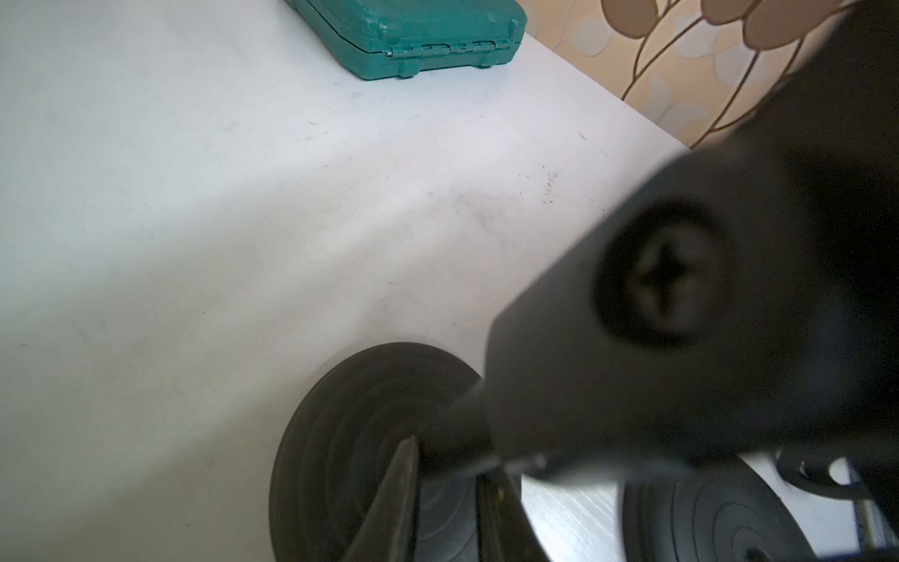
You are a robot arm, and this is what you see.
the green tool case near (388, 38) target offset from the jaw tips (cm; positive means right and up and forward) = [-5.4, 14.4, 28.3]
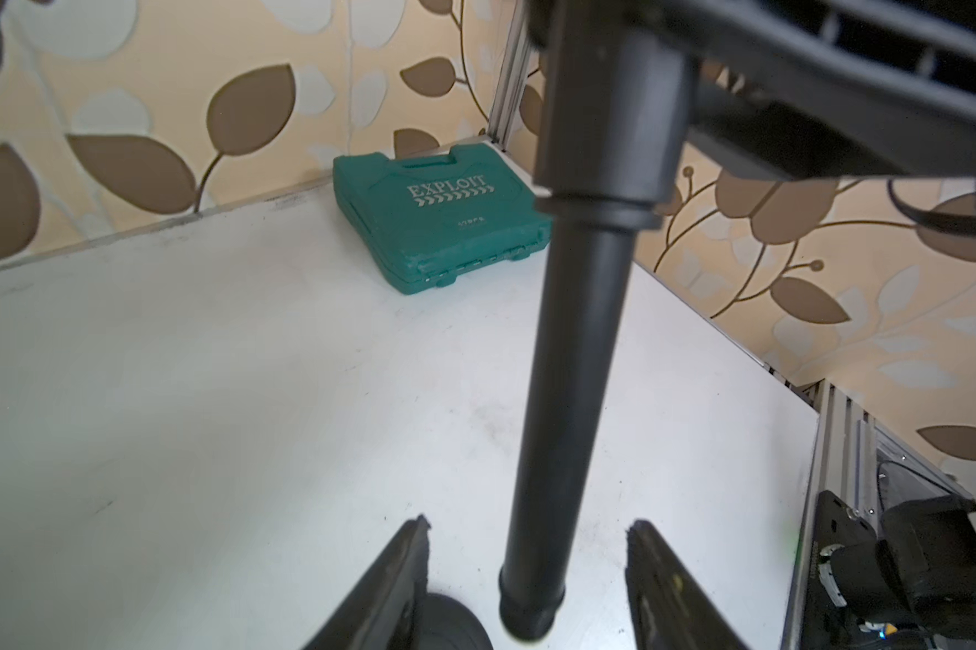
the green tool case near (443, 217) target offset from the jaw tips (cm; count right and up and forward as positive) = [-10.3, 0.1, 39.7]
